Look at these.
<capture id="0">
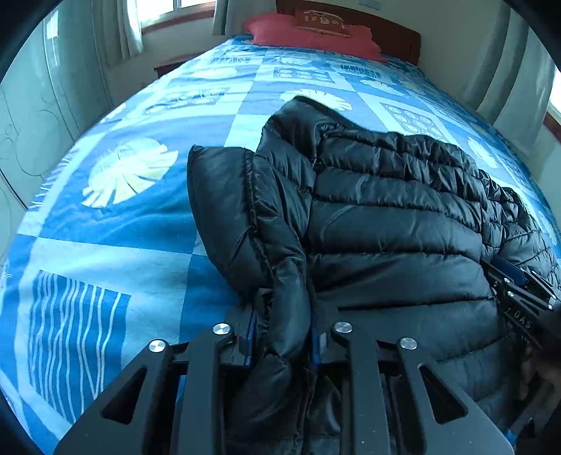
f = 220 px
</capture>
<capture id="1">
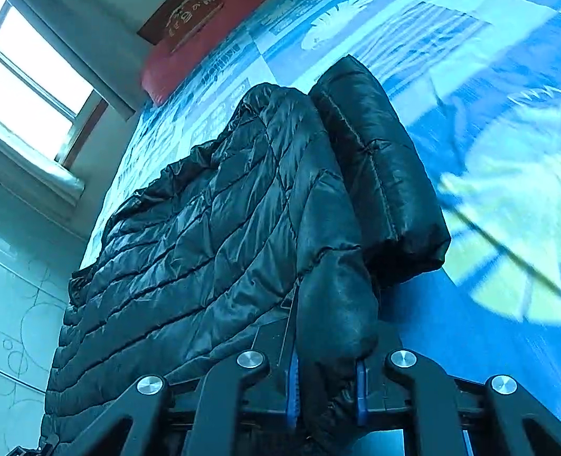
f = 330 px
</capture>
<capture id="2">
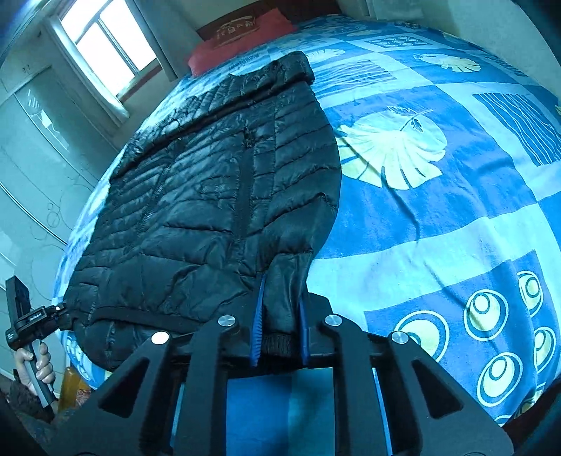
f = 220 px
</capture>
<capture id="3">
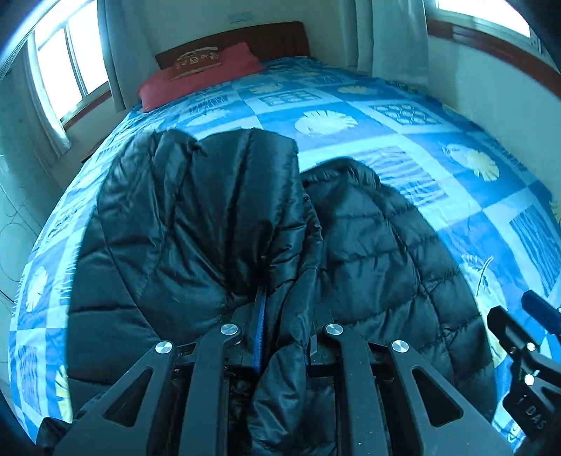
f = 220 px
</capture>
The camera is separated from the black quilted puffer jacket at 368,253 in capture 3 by 5.7in.
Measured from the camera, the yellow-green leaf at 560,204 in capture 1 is 4.3in away.
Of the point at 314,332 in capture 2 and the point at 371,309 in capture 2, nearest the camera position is the point at 314,332 in capture 2.
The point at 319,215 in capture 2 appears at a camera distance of 5.5in.
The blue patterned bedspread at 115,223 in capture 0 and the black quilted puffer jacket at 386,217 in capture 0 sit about 8.9in from each other.
